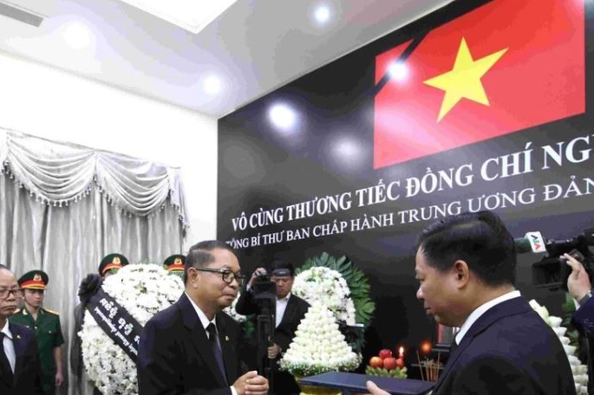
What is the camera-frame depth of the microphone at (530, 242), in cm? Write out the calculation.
Edge pixels: (515, 244), (545, 244)
True span across the line of sight: about 10.6 cm
Span in pixels = 545 - 515 = 30 px
Focal length: about 480 px
Depth = focal length * true span / span in pixels = 480 * 10.6 / 30 = 169.6 cm
